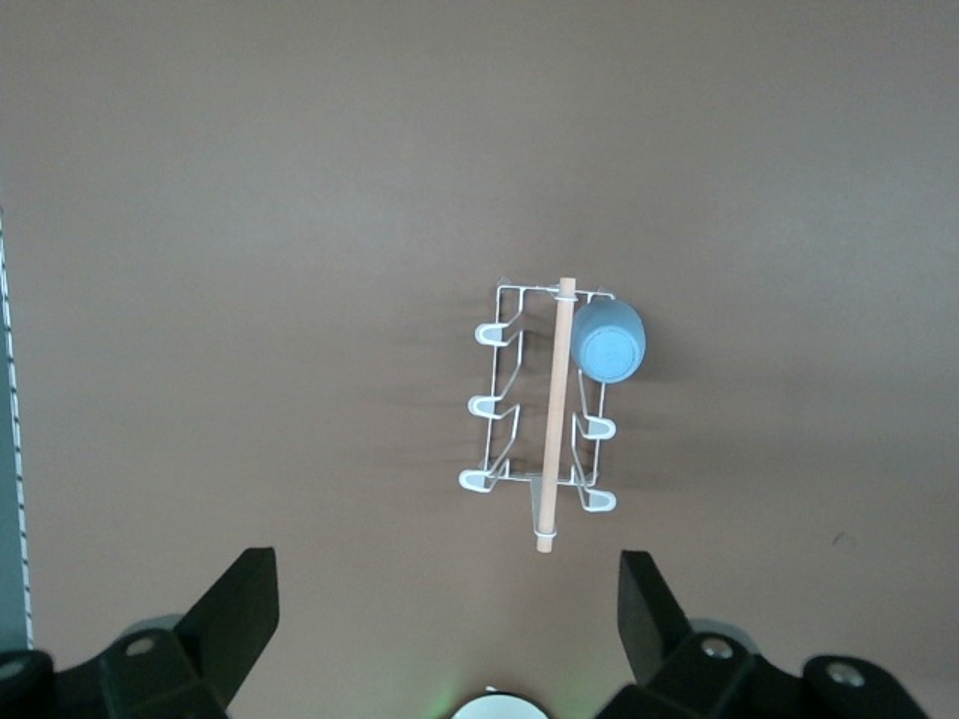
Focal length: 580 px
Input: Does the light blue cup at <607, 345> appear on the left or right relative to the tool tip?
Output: Right
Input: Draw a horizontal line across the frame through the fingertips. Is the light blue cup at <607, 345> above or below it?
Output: Above
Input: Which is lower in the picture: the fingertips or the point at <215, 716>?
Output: The point at <215, 716>
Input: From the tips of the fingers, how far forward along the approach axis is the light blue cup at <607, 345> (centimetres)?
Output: 35.7 centimetres
